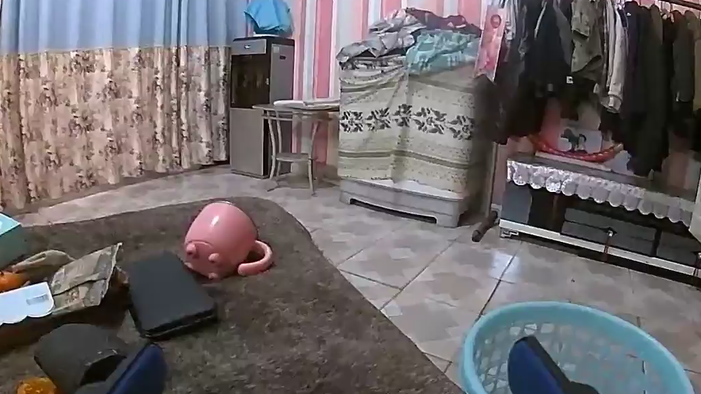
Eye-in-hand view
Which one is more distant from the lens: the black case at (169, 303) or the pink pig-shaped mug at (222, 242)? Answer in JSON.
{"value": "pink pig-shaped mug"}
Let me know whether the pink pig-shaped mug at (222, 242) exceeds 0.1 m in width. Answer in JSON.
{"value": false}
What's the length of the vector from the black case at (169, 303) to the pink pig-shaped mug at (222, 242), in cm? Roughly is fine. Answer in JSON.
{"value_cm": 10}
